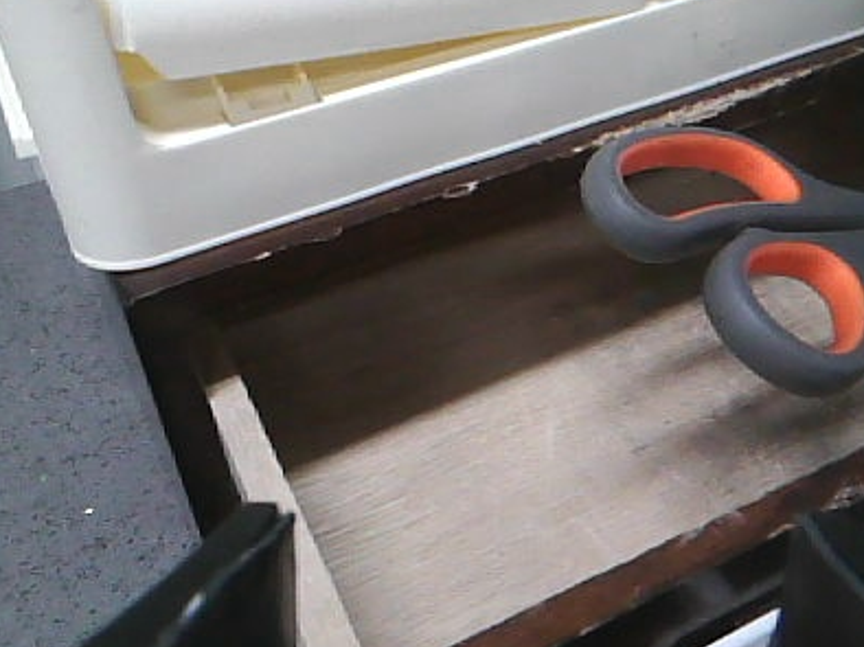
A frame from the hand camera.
> Which side of the image, left or right, is nearer to the scissors?
Right
> If this photo were rotated 90 degrees clockwise, would the scissors end up nearer the bottom or top?
Bottom
